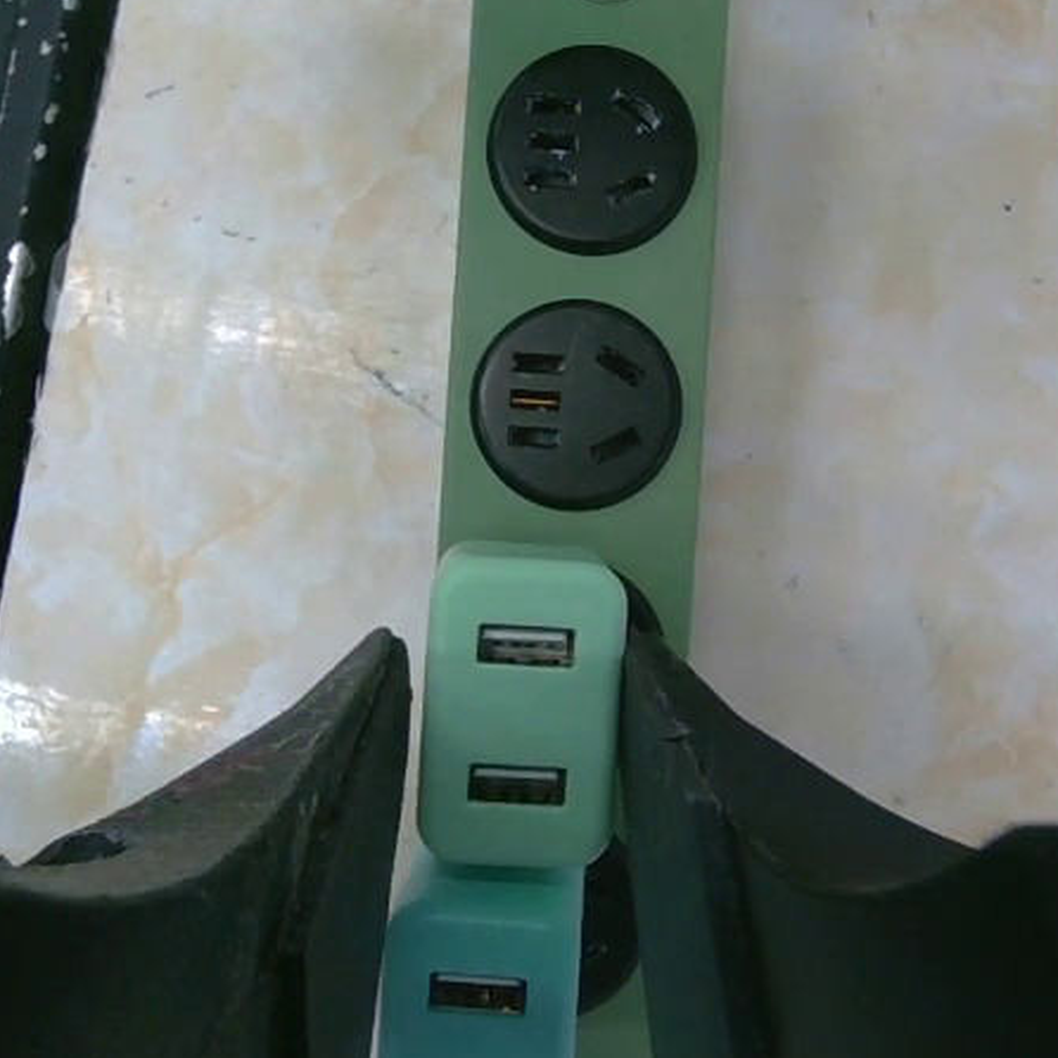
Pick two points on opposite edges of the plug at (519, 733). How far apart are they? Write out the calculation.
True span ~ 4.1 cm
Opposite edges: (510, 867), (532, 547)
Apparent span = sqrt((532 - 510)**2 + (867 - 547)**2) = 321 px
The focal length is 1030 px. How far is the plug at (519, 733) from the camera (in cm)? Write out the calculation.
Depth = focal length * true span / apparent span = 1030 * 4.1 / 321 = 13.2 cm
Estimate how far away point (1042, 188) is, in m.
0.213
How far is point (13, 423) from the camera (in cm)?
20.3
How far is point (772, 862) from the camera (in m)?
0.066
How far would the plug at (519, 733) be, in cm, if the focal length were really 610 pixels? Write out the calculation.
Depth = focal length * true span / apparent span = 610 * 4.1 / 321 = 7.8 cm
